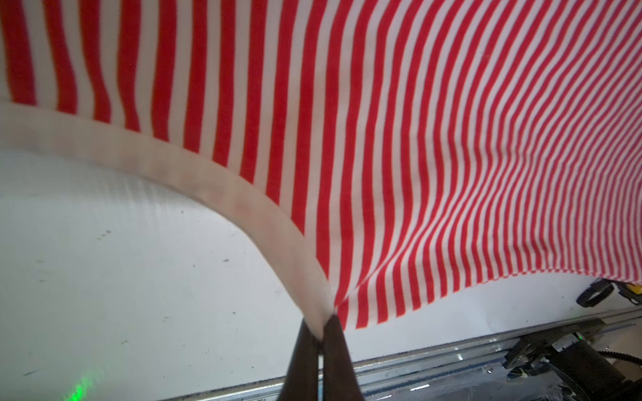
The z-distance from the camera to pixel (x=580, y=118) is 0.14 metres.
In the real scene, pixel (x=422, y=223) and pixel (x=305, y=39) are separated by 0.11 metres, point to point.
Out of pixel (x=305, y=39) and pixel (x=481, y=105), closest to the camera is pixel (x=305, y=39).
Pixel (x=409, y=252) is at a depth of 0.15 metres.
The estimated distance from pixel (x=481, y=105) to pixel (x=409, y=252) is 0.09 metres.
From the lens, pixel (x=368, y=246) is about 0.13 metres away.
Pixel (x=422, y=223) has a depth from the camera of 0.14 metres.
